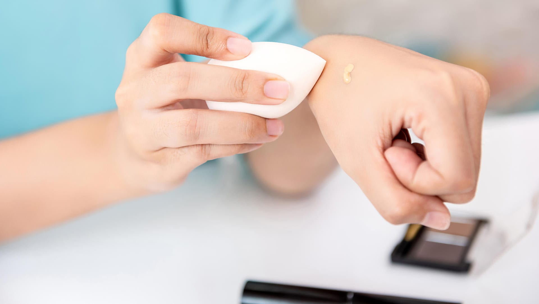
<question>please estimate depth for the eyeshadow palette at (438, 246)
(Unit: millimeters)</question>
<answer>315 mm.</answer>
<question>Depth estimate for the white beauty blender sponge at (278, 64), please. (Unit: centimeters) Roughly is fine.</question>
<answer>25 cm.</answer>
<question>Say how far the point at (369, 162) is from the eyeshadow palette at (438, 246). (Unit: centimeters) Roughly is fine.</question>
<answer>12 cm.</answer>
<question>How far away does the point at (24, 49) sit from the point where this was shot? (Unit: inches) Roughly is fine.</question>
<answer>16 in.</answer>
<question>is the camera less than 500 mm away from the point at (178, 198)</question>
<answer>Yes.</answer>
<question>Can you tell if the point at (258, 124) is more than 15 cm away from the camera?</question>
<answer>Yes.</answer>
